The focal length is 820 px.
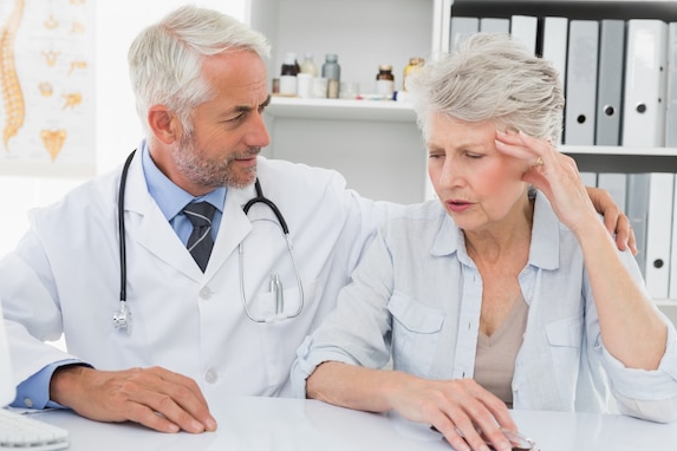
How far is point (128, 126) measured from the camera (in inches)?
105

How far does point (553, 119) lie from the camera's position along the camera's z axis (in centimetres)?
140

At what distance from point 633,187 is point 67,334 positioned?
1.41 m

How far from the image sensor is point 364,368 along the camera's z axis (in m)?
1.22

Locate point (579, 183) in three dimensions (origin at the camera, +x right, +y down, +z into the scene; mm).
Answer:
(390, -68, 1325)

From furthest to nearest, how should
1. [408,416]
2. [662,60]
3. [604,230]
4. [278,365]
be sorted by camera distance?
[662,60]
[278,365]
[604,230]
[408,416]

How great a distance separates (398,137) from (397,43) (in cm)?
28

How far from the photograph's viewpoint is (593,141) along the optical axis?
82.7 inches

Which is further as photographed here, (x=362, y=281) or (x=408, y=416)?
(x=362, y=281)

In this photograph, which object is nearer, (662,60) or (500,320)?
(500,320)

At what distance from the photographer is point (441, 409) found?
1.01 metres

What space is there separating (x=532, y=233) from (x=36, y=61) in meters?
1.89

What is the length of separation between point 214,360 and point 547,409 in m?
0.62

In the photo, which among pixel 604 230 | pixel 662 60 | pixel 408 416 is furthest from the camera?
pixel 662 60

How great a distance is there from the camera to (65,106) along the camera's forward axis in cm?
266

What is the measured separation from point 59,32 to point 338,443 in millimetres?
2094

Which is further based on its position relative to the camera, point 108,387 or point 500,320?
point 500,320

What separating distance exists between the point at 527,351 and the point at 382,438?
417mm

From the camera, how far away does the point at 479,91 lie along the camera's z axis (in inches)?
51.7

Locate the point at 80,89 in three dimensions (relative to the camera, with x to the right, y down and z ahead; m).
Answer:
(-0.84, -0.44, 2.65)

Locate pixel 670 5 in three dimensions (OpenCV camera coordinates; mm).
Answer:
(860, -571, 2121)

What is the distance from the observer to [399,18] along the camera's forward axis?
242 centimetres

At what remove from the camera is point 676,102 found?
2.07 meters
